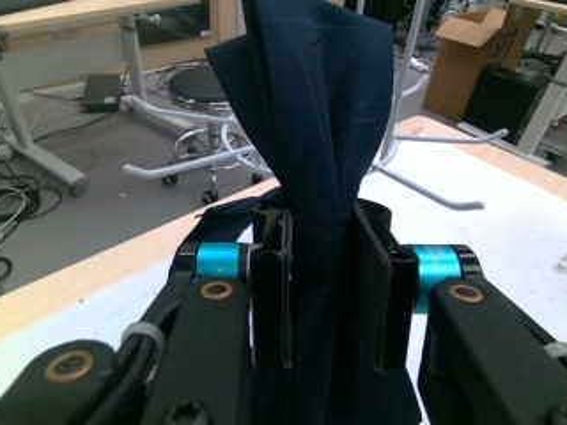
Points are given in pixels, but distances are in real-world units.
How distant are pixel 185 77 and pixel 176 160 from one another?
40.6 centimetres

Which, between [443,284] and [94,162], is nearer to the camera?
[443,284]

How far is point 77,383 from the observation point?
53mm

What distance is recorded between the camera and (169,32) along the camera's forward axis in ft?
8.137

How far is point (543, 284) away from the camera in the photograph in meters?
0.425

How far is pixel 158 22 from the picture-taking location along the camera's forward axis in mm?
2412

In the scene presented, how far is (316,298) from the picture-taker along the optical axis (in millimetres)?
98

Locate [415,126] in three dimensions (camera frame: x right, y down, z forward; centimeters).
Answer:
(25.2, -16.5, 73.6)

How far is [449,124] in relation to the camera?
2.250m

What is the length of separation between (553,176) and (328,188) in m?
0.698

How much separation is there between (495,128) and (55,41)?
7.003 ft

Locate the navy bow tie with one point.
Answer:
(319,114)

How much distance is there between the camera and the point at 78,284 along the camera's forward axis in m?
0.393

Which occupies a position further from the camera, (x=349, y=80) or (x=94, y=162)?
(x=94, y=162)

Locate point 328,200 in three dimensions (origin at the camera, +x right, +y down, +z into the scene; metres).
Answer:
(0.011, -0.003, 0.097)

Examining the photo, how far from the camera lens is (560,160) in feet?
6.448

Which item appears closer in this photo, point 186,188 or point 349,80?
point 349,80

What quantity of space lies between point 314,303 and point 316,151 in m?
0.038
